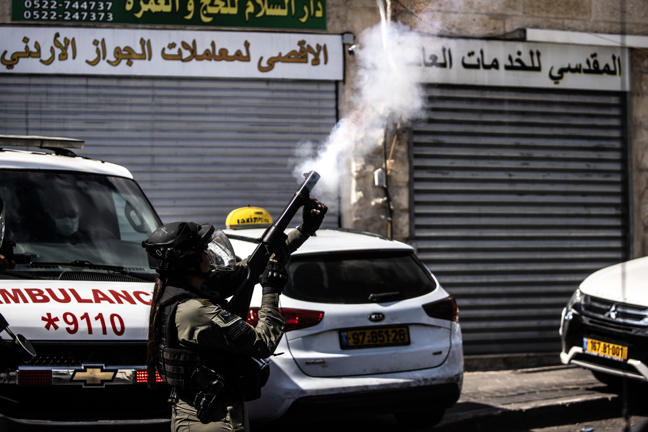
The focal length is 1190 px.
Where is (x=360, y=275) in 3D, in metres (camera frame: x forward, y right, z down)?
(8.36, 0.25, 0.42)

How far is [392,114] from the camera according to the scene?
604 inches

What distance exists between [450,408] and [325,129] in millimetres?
5691

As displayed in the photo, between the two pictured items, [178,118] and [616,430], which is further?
[178,118]

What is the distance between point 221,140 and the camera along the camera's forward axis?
15.0 m

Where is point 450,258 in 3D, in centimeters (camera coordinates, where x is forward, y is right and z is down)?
(1567, 168, 56)

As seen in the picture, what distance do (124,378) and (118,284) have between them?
938 mm

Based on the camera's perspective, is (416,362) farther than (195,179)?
No

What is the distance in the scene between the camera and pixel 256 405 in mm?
7516

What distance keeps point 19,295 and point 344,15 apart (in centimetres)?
986

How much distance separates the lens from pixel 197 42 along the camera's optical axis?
14844 mm

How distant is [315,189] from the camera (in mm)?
15266

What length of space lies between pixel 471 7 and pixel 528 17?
0.93 metres

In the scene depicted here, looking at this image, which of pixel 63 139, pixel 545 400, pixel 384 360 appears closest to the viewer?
pixel 384 360

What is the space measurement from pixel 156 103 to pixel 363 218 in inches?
117

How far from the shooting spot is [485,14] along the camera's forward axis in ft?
52.3

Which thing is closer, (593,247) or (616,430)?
(616,430)

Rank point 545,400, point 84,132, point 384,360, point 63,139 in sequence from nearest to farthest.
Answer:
point 384,360
point 63,139
point 545,400
point 84,132

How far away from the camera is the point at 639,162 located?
16.8m

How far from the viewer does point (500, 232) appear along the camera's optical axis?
16.0 meters

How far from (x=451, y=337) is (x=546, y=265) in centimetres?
797

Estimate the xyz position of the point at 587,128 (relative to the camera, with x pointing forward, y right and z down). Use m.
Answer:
(16.69, 3.70, -1.23)

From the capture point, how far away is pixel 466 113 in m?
15.9
